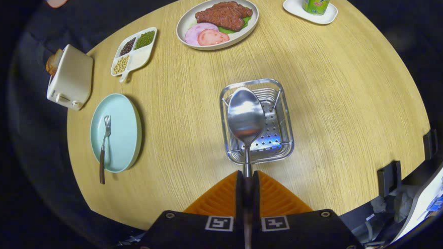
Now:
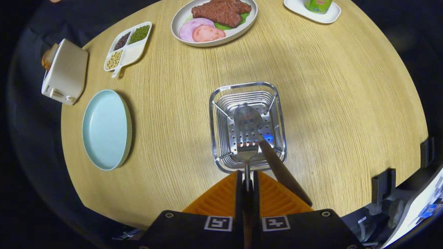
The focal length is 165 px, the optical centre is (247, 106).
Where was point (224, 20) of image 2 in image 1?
[227, 25]
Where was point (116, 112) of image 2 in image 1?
[125, 115]
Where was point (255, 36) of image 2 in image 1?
[258, 39]
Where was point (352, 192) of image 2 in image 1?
[358, 185]
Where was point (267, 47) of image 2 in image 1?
[270, 48]
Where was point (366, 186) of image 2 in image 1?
[372, 179]
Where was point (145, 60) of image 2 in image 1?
[152, 64]
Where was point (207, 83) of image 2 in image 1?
[214, 85]
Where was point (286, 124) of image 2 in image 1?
[291, 121]
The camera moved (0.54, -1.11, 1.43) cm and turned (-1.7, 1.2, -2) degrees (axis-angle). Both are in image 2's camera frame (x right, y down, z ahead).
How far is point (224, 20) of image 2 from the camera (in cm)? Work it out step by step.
Match in image 1: (227, 25)
Lens distortion: too large to triangulate
Depth by eye ≈ 31.4 cm
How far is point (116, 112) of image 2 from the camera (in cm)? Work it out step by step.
Match in image 1: (125, 115)
Lens distortion: too large to triangulate
Depth by eye ≈ 29.2 cm
